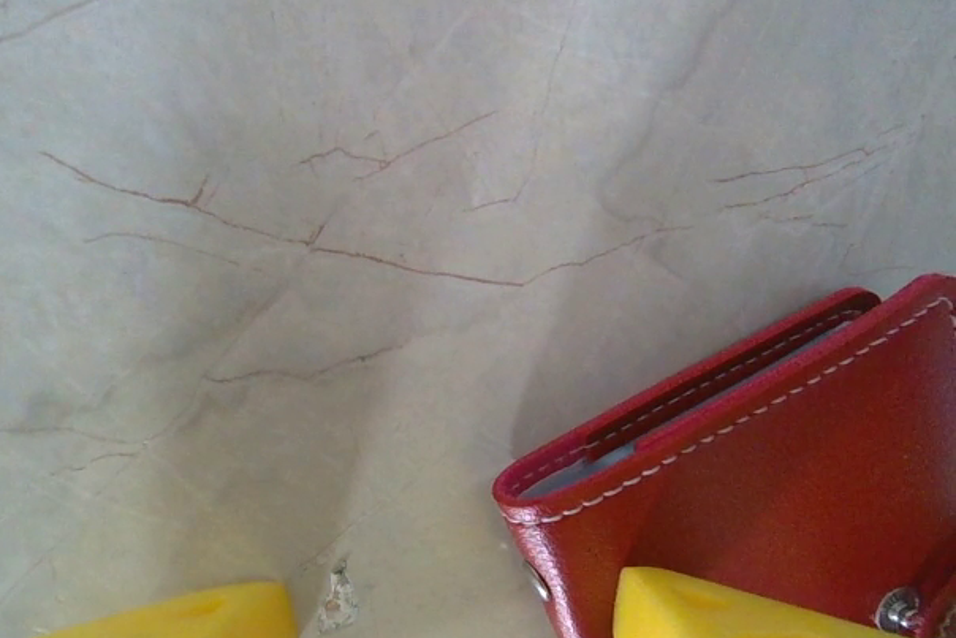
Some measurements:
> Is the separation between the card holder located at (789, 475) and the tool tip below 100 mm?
Yes
